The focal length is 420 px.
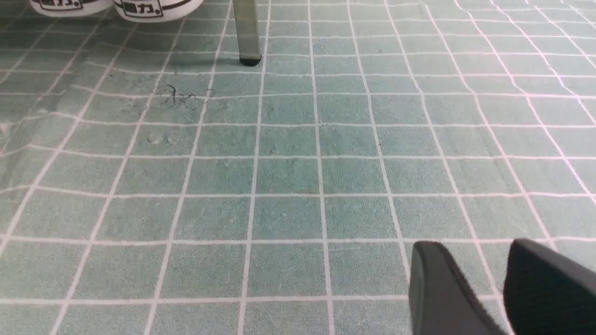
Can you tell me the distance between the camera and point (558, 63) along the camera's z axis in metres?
0.40

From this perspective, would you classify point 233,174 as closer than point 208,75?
Yes

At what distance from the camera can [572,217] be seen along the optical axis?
10.44 inches

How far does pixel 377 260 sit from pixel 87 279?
0.16 metres

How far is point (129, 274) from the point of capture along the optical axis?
238 mm

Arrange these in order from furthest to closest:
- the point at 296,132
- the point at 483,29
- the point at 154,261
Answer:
the point at 483,29
the point at 296,132
the point at 154,261

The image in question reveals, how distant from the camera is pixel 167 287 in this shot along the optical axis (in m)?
0.23

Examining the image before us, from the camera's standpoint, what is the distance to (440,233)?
25.8cm

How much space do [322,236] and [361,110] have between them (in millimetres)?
132

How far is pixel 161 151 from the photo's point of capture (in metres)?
0.31

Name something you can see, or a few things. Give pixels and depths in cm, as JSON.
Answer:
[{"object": "shelf post", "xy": [247, 33], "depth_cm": 39.6}]

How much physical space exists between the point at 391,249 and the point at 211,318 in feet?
0.35

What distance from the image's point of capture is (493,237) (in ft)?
0.84

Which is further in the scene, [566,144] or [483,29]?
[483,29]

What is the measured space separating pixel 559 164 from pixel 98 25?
473mm

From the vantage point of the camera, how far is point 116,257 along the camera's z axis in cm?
24.6

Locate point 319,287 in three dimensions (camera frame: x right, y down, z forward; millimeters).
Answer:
(11, 63, 229)

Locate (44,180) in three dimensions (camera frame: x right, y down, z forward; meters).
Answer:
(-0.175, 0.007, 0.292)
